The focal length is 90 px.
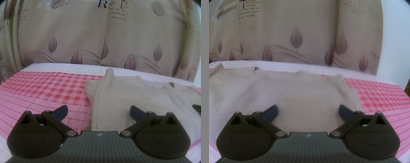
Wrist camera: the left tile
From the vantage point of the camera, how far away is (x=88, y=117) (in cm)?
17.4

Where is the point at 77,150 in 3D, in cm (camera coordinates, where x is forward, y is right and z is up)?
(4.2, -1.3, -3.9)

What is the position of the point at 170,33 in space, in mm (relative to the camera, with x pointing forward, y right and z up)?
(318, 359, 249)

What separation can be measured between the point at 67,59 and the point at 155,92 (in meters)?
0.40

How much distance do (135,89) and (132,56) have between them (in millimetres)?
220

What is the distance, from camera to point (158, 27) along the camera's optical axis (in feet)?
1.04

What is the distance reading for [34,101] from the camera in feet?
0.62

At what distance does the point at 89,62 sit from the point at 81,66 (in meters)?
0.05

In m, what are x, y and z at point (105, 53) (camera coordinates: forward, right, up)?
(0.392, 0.028, 0.127)

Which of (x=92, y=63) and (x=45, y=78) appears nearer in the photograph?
(x=45, y=78)

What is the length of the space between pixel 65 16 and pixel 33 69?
289 millimetres

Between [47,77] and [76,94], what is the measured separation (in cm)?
15.1

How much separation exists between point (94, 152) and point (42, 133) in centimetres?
3.9

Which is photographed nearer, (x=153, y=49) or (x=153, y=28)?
(x=153, y=28)

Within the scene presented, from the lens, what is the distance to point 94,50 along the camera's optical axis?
0.41 m

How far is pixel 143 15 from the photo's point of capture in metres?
0.30

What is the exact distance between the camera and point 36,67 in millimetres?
389

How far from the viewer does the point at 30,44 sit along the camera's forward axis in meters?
0.36

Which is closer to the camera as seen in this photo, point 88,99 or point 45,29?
point 88,99

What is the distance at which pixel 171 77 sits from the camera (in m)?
0.40

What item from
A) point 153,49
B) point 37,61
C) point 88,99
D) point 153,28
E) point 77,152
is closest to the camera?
point 77,152

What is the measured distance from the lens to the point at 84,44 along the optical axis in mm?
396

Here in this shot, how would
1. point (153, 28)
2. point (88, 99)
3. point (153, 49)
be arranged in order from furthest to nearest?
point (153, 49), point (153, 28), point (88, 99)
